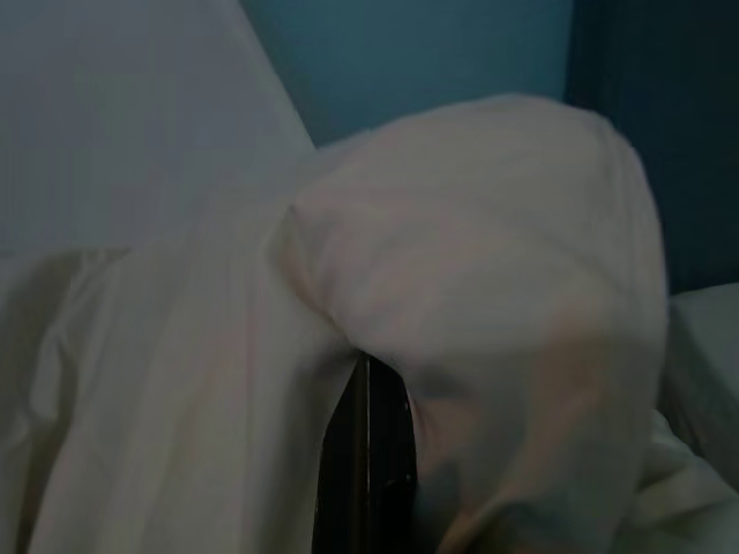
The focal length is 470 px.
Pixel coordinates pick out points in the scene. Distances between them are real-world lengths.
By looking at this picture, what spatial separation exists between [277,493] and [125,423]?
0.060 meters

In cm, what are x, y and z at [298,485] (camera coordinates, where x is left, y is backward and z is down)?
(1.2, -8.8, 4.1)

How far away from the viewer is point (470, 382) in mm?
73

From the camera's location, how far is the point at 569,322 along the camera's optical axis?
7.2 centimetres

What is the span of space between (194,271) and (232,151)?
25.2 cm

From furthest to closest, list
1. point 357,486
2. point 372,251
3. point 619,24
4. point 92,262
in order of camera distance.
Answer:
1. point 619,24
2. point 92,262
3. point 372,251
4. point 357,486

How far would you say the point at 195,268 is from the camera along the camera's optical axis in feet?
0.476

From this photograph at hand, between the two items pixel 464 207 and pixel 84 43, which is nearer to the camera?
pixel 464 207

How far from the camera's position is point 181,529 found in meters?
0.097

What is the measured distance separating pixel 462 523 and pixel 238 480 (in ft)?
0.145

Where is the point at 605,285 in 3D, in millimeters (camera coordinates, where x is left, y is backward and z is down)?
(-40, -77, 3)

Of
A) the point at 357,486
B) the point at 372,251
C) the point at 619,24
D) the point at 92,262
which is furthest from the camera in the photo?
the point at 619,24

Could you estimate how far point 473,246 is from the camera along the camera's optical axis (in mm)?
82

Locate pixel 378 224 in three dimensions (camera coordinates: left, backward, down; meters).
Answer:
(-0.003, -0.095, -0.009)

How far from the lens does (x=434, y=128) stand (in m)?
0.112

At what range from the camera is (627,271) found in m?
0.081

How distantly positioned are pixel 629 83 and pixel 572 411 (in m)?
0.321

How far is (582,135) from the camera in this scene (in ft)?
0.325

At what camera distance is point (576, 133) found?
0.100 metres

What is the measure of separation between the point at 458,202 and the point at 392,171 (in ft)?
0.068

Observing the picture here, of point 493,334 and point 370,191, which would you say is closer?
point 493,334

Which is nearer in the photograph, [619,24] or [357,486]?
[357,486]
